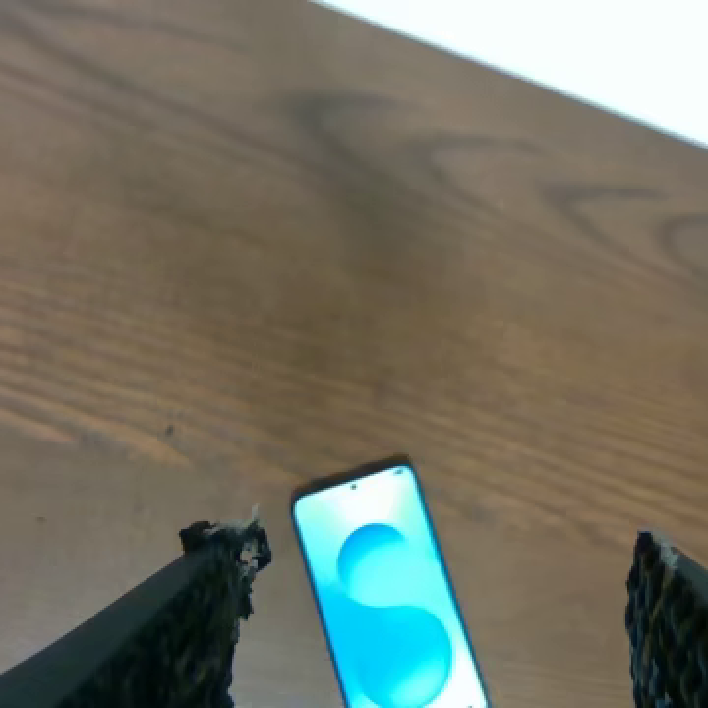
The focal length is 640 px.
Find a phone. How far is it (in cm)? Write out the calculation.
Pixel: (404, 657)
Edge pixels: (321, 618), (447, 579)
Size in pixels = √((447 - 321)² + (618 - 579)²) = 132 px
Actual size ≈ 7.4 cm
Depth = focal length × actual size / size in pixels = 640 × 7.4 / 132 = 35.9 cm
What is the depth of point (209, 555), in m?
0.09
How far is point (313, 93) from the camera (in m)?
0.46
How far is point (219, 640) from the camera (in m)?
0.09
